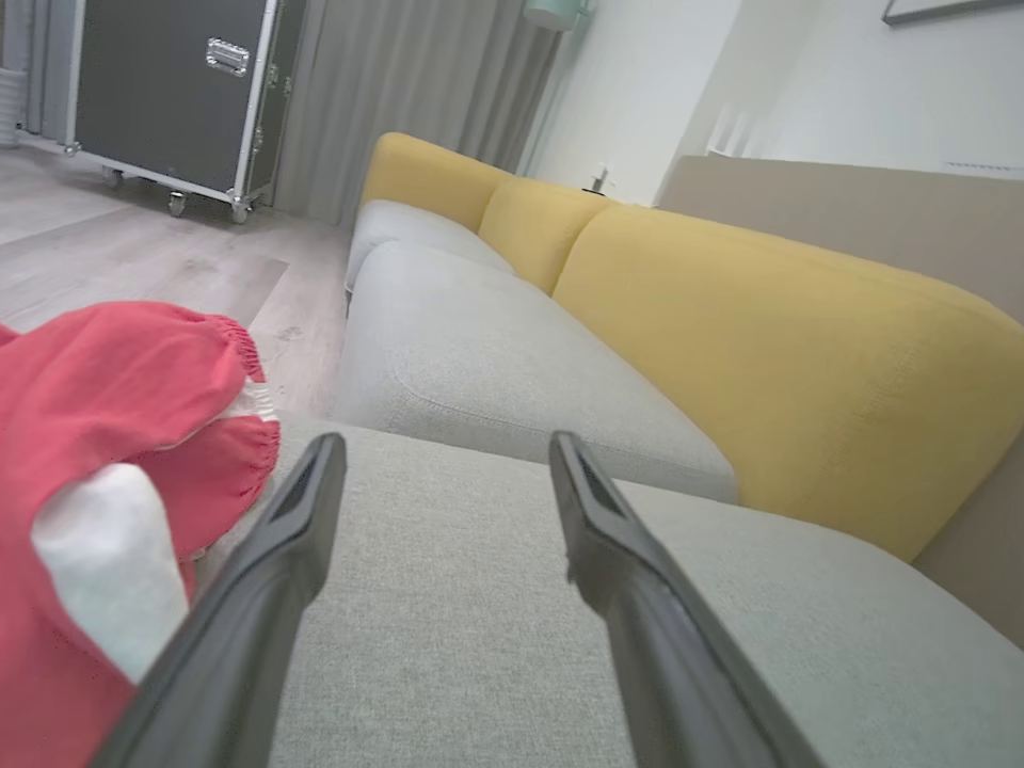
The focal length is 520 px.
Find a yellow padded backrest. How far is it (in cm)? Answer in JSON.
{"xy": [853, 374], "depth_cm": 69.3}
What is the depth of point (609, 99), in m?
2.30
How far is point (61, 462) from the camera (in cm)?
12.0
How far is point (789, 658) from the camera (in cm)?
33.3
